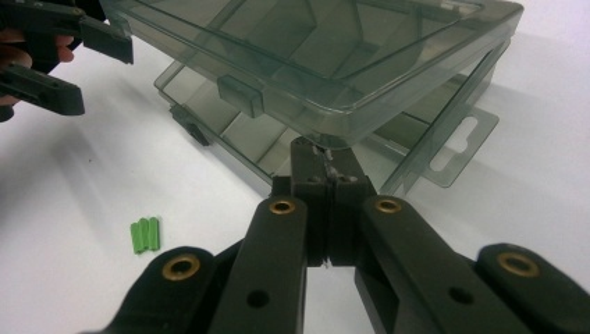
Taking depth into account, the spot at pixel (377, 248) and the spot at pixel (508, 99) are 158 mm apart.
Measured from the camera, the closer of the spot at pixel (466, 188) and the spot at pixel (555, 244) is the spot at pixel (555, 244).
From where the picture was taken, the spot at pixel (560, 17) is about 181 mm away.
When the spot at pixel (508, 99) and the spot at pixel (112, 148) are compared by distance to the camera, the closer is the spot at pixel (508, 99).
